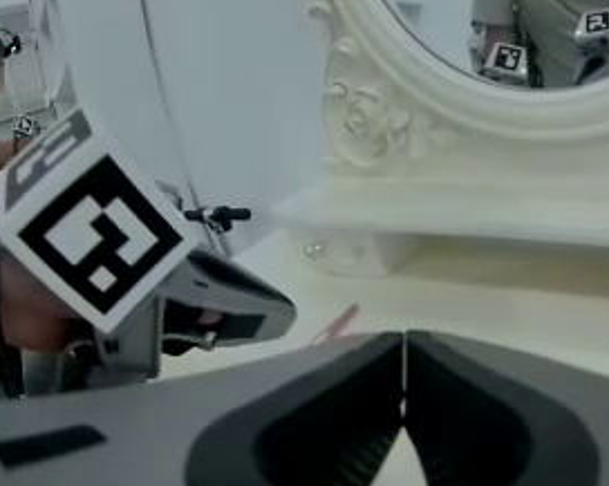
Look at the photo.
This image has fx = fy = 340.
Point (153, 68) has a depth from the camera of 93.7 centimeters.
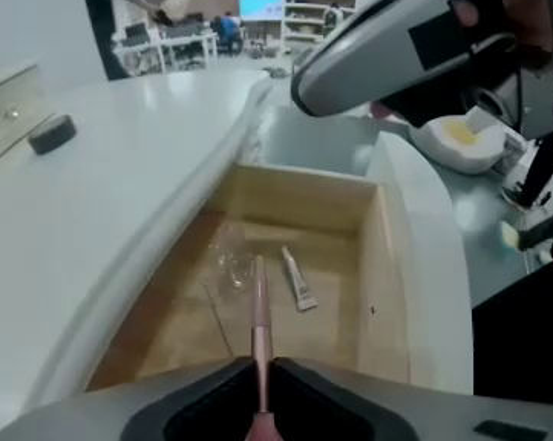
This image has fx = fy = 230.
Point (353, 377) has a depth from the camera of 7.6 centimeters.
